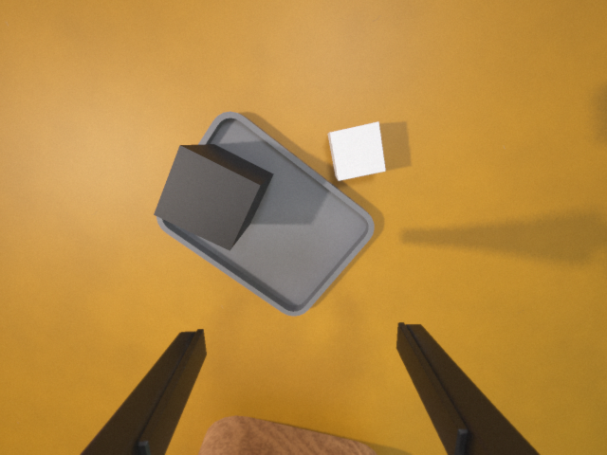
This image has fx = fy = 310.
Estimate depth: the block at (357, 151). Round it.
around 0.18 metres
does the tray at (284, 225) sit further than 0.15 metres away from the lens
yes
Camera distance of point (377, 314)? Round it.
around 0.24 metres
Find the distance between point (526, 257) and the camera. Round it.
around 0.22 metres
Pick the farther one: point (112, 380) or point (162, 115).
point (112, 380)
